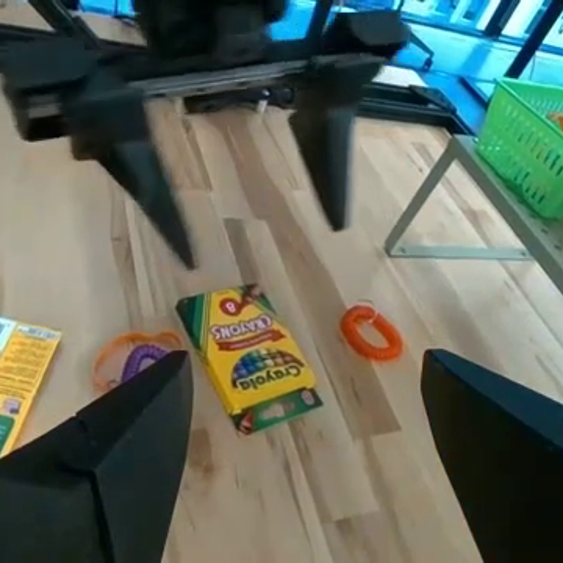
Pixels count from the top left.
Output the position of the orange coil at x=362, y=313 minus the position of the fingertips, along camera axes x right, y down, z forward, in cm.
(6.7, 1.2, 32.7)
